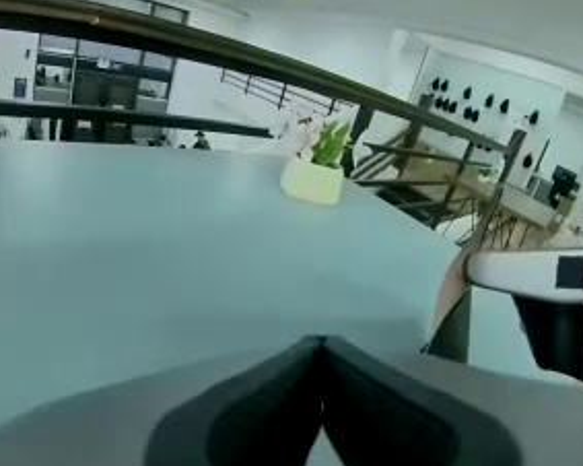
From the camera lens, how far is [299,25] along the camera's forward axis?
5215 millimetres

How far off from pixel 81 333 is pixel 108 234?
0.143 metres

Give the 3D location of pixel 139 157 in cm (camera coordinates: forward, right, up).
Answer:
(54.1, -28.6, 13.4)

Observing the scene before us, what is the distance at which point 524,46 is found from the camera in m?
2.573

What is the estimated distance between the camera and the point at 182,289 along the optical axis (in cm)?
30.6

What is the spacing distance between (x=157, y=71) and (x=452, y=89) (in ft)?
20.498

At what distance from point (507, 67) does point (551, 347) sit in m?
5.838

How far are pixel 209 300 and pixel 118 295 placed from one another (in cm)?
8.5

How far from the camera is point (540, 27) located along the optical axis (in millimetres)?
2375

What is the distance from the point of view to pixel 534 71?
11.889 feet

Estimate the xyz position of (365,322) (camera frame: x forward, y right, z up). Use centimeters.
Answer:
(34.2, 8.2, -10.2)

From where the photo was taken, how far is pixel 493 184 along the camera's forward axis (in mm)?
1804

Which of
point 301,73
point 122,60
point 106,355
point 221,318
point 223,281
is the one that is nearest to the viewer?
point 106,355

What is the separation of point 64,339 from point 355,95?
106.4 centimetres

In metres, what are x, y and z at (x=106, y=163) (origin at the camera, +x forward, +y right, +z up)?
(0.480, -0.316, 0.109)

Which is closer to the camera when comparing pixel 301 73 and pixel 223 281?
pixel 223 281

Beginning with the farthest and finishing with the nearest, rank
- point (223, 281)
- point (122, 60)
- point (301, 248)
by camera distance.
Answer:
point (122, 60), point (301, 248), point (223, 281)

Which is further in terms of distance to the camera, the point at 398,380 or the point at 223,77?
the point at 223,77

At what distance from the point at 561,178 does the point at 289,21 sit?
5990mm

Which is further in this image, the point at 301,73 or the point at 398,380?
the point at 301,73

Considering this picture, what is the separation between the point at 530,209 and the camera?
4.971 feet

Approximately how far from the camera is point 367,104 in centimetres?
108.4

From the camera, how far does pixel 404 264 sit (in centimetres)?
48.8
